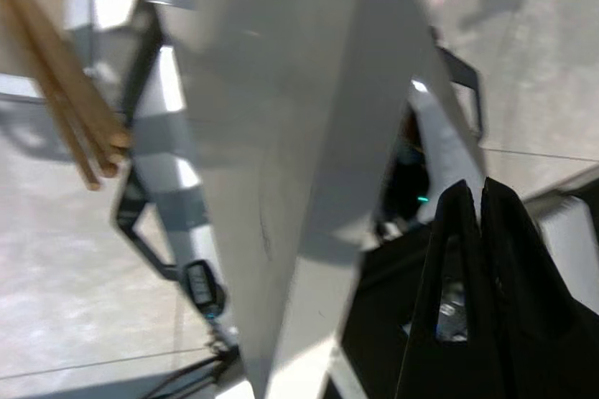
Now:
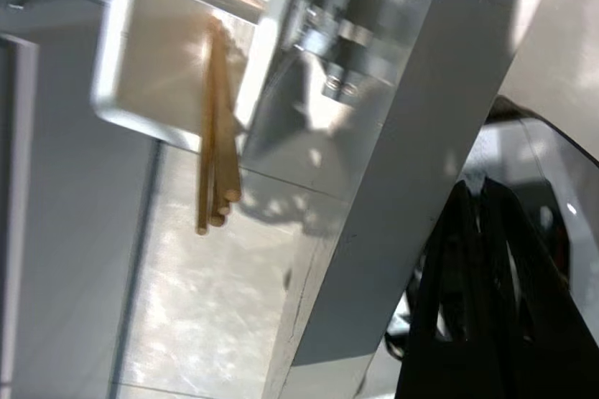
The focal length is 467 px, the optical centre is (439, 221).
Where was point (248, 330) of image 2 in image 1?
[96, 285]
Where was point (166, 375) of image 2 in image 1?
[9, 360]
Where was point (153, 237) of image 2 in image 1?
out of view
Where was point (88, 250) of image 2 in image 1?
out of view
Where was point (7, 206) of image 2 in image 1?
out of view
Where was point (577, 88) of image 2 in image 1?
out of view
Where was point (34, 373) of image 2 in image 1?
out of view
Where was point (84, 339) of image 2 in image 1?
out of view
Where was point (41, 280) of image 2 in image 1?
out of view
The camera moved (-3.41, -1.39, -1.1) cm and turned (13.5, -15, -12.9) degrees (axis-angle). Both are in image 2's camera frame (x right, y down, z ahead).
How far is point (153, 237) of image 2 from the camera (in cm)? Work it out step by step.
In image 1: out of view, so can't triangulate
Depth ≈ 89.2 cm
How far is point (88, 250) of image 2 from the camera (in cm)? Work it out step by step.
In image 1: out of view, so can't triangulate
Depth ≈ 61.2 cm
